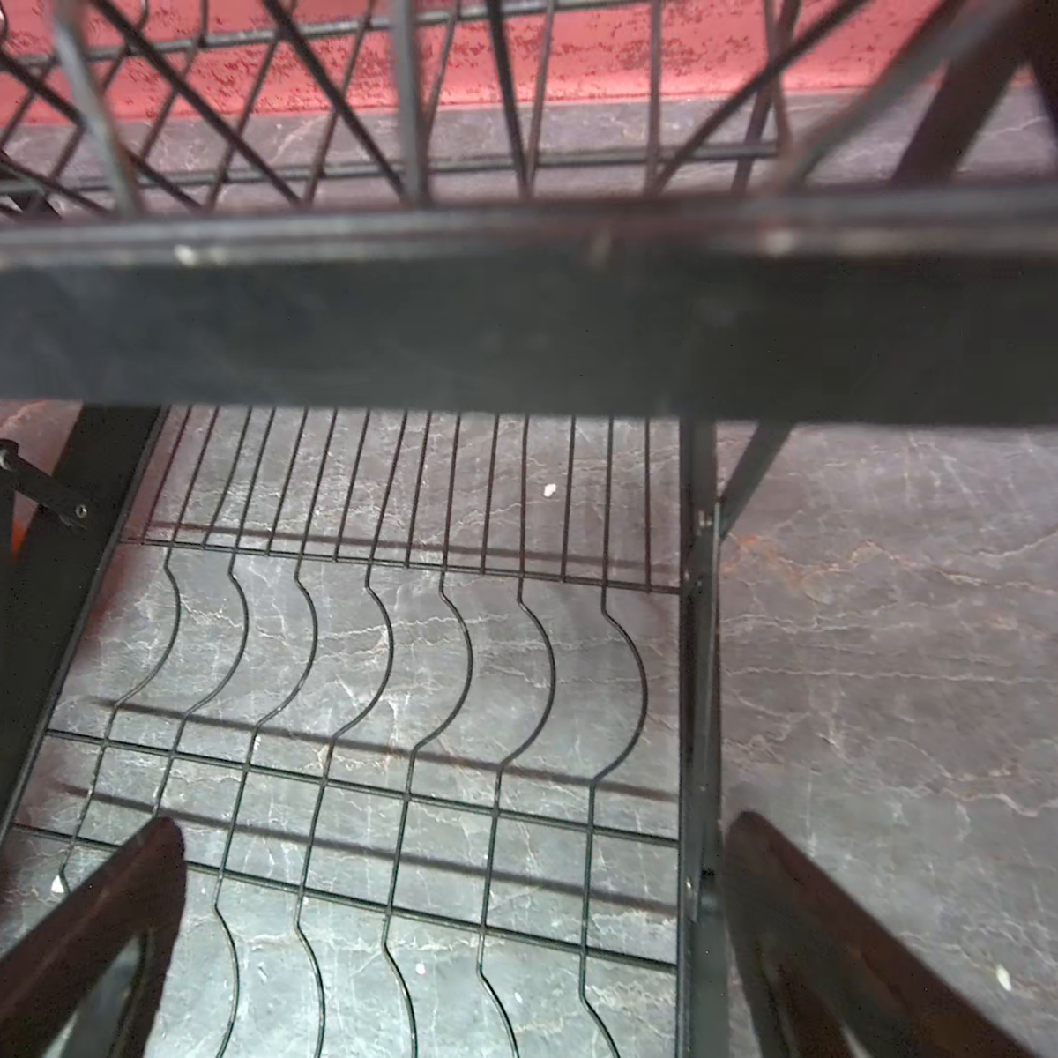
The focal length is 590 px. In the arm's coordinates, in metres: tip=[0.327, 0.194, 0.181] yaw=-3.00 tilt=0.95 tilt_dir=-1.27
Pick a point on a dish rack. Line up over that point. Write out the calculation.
Dish rack: pixel (105, 229)
Spot straight below the gripper: (528, 849)
Offset right in the picture ≈ -0.009 m
Offset up in the picture ≈ 0.039 m
Picture right, in the arm's axes = (cos(yaw), sin(yaw)) = (cos(-3.00), sin(-3.00)) = (-0.990, -0.141)
Picture up, in the arm's axes = (-sin(yaw), cos(yaw)) = (0.141, -0.990)
Move = offset right × picture right + offset up × picture up = -0.009 × (-0.990, -0.141) + 0.039 × (0.141, -0.990) = (0.014, -0.037) m
New position = tip + move = (0.327, 0.194) + (0.014, -0.037) = (0.341, 0.157) m
Distance to move = √(0.014² + (-0.037)²) = 0.040 m
Lined up to begin with (within 0.02 m)? 0.040 ≥ 0.02, so no
